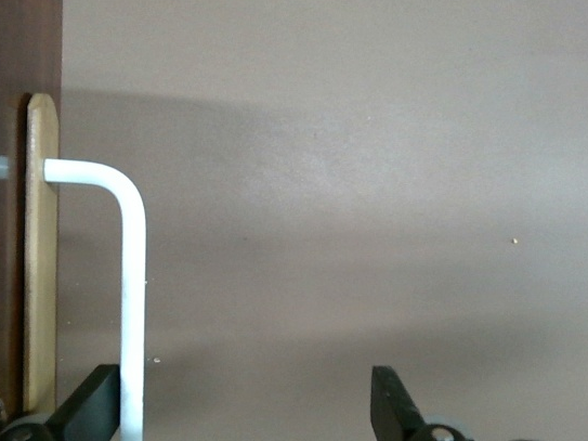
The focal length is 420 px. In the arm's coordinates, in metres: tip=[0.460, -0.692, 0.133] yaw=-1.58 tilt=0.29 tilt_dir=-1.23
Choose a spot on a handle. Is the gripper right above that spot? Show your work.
Handle: pixel (132, 329)
Going straight down, the gripper lands at: (208, 327)
Gap right in the picture ≈ -0.041 m
Gap up in the picture ≈ 0.034 m
Picture right, in the arm's axes = (cos(yaw), sin(yaw)) = (cos(-1.58), sin(-1.58)) = (-0.009, -1.000)
Picture up, in the arm's axes = (-sin(yaw), cos(yaw)) = (1.000, -0.009)
Move = gap right × picture right + gap up × picture up = -0.041 × (-0.009, -1.000) + 0.034 × (1.000, -0.009) = (0.034, 0.041) m
Goal = tip + move = (0.460, -0.692) + (0.034, 0.041) = (0.494, -0.651) m
Distance to move = √(0.034² + 0.041²) = 0.053 m
Lined up (within 0.02 m)? 0.053 ≥ 0.02, so no
